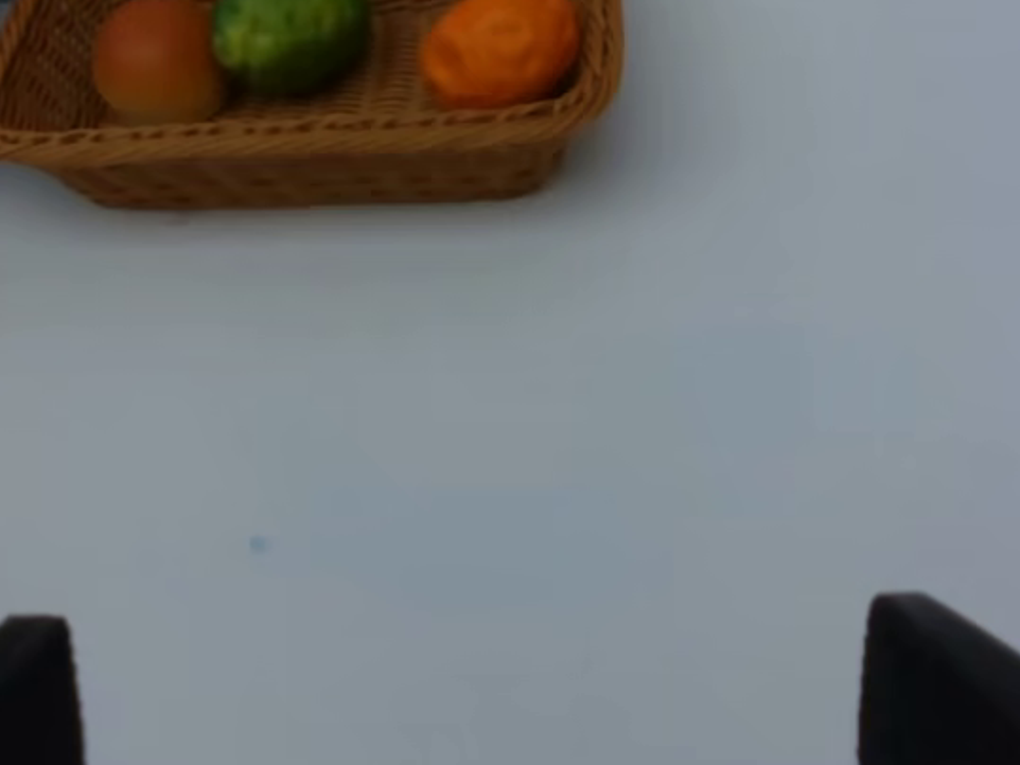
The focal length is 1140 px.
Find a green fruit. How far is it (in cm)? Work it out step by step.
Pixel: (290, 16)
Opposite edges: (214, 19), (369, 19)
Size in pixels = 369 - 214 = 155 px
True size ≈ 7.8 cm
Depth = focal length * true size / size in pixels = 1140 * 7.8 / 155 = 57.4 cm
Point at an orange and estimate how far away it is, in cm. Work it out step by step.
Pixel: (500, 48)
Opposite edges: (462, 1), (544, 95)
Size in pixels = sqrt((544 - 462)^2 + (95 - 1)^2) = 125 px
True size ≈ 5.5 cm
Depth = focal length * true size / size in pixels = 1140 * 5.5 / 125 = 50.2 cm
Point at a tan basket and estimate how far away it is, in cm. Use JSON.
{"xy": [369, 139], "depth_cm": 48.1}
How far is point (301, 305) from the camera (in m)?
0.519
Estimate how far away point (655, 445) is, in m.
0.444
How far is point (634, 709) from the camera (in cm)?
37.9
